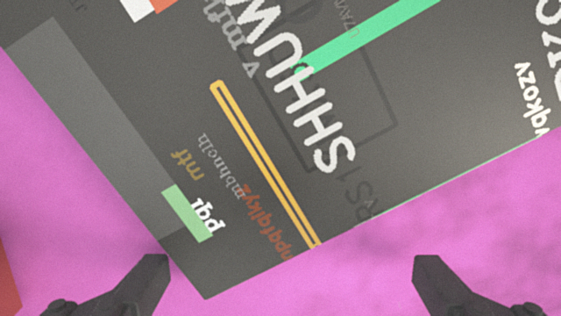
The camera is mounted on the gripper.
measured depth of the book @ (285, 109) ... 9.9 centimetres
the point at (346, 302) z-depth ... 13.8 centimetres
the point at (308, 294) depth (from camera) ... 13.6 centimetres
